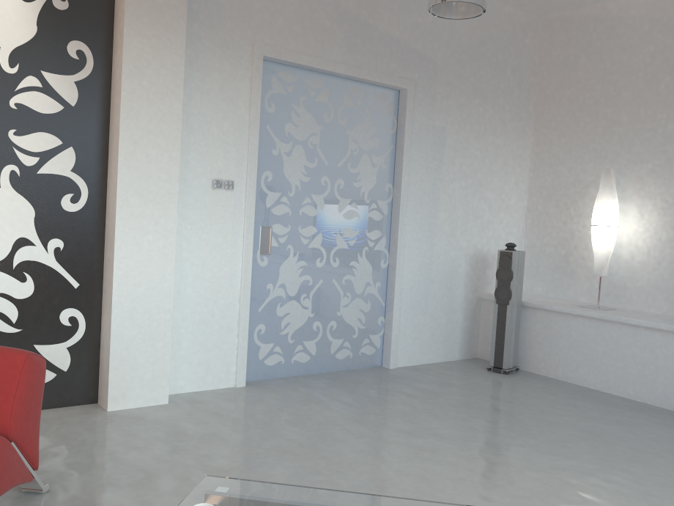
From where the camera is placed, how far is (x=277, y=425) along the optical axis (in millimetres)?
4051

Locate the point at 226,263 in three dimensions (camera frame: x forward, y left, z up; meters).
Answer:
(4.77, 0.81, -0.08)

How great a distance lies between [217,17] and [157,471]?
9.99ft

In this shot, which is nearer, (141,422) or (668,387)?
(141,422)

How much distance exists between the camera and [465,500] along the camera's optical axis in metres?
3.10

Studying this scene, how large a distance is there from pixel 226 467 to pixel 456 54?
429 centimetres

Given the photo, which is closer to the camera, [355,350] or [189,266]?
[189,266]

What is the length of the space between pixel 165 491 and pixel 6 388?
865mm

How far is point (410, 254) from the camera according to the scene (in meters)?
5.85

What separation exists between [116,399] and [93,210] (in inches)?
47.7

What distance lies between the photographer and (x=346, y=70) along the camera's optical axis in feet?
17.2

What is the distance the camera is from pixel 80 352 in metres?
4.22

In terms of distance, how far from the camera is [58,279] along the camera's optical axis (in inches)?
162

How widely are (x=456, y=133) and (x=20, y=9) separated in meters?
3.72

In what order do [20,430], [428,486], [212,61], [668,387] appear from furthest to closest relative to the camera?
[668,387] > [212,61] > [428,486] > [20,430]

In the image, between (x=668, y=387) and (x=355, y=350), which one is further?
(x=355, y=350)

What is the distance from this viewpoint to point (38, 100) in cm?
395

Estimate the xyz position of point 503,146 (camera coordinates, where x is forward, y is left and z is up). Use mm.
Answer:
(6480, -1672, 1069)

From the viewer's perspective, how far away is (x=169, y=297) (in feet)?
14.2

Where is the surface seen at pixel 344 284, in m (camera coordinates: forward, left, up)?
(5.55, -0.07, -0.27)

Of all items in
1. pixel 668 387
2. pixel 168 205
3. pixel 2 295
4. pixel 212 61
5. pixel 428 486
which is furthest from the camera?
pixel 668 387

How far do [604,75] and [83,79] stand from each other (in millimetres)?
4601

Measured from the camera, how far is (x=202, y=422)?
13.3ft
